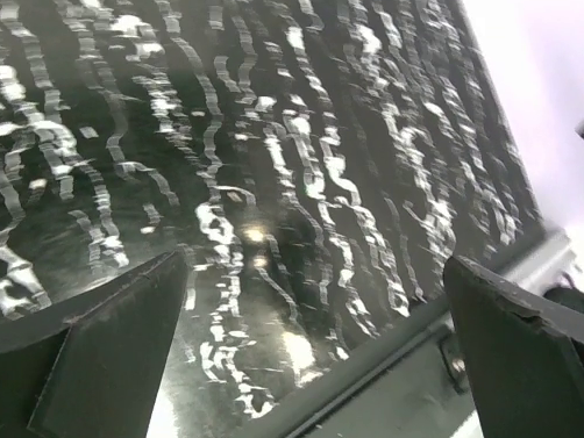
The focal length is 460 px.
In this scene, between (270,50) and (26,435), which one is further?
(270,50)

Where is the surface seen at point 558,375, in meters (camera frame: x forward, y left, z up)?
(0.078, -0.048, -0.028)

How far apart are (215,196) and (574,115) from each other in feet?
2.049

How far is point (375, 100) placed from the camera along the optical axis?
58.4cm

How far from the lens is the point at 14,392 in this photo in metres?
0.070

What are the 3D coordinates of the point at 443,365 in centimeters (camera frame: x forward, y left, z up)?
(55.8, -18.9, -18.3)

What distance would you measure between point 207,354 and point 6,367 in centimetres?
35.7

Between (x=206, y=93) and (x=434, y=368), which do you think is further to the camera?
(x=434, y=368)

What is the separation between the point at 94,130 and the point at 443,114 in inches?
18.94

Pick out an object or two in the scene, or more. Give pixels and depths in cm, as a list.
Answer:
- metal rail [412,372]: 53.0 cm

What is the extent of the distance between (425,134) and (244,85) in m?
0.279

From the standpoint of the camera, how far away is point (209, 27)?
0.472m

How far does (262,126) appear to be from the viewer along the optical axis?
482 millimetres

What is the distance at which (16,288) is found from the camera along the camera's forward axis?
344mm

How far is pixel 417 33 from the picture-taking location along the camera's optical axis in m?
0.661

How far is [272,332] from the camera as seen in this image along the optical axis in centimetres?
44.6

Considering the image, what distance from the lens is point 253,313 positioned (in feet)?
1.439

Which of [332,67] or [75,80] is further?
[332,67]
